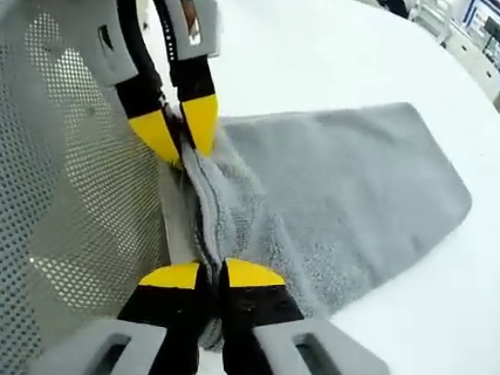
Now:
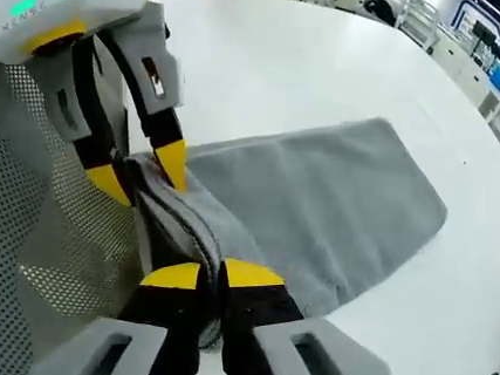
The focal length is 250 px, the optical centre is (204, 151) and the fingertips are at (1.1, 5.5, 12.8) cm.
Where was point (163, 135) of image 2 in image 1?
[193, 87]
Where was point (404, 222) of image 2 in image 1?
[433, 206]
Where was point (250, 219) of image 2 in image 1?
[283, 194]
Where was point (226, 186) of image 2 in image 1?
[259, 159]
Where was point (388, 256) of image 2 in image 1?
[419, 240]
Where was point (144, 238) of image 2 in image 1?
[177, 208]
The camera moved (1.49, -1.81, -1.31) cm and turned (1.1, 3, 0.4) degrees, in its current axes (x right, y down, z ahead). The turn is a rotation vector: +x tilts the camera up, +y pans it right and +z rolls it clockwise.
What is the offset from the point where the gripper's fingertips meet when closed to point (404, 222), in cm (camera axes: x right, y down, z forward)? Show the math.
Same point in image 1: (433, 206)
Lens distortion: too large to triangulate
Depth by eye ~ 21.4 cm
Right of the camera ~ 23.4 cm
Down from the camera ~ 8.3 cm
Offset = (right, down, depth) - fingertips = (23.4, 8.3, 21.4) - (1.1, 5.5, 12.8) = (22.3, 2.8, 8.6) cm
If I closed now, would that point be between the fingertips? no
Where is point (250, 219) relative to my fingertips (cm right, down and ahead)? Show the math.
Same point in image 1: (283, 194)
Lens distortion: too large to triangulate
Depth by eye ~ 20.8 cm
Right of the camera ~ 3.9 cm
Down from the camera ~ 5.9 cm
Offset = (right, down, depth) - fingertips = (3.9, 5.9, 20.8) - (1.1, 5.5, 12.8) = (2.8, 0.4, 8.0) cm
If I closed now, would that point be between the fingertips? no
